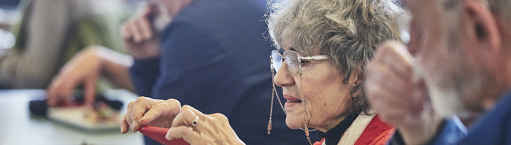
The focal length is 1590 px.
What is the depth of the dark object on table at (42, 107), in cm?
354.5
